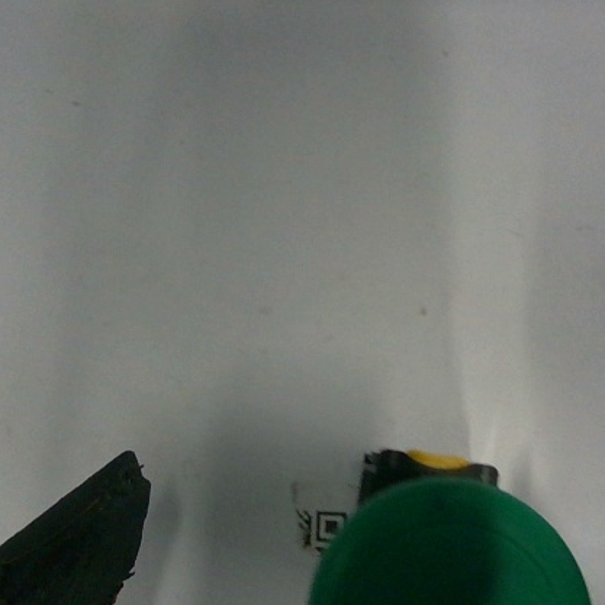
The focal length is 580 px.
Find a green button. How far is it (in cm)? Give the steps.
Location: (447, 579)
Edge pixels: (315, 577), (581, 577)
Size in the image = 581 − 315 = 266 px
Real size ≈ 3.6 cm
Distance = focal length × real size / size in the image = 580 × 3.6 / 266 = 7.8 cm
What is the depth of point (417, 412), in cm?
15.3
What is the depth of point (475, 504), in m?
0.078
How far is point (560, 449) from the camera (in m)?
0.149
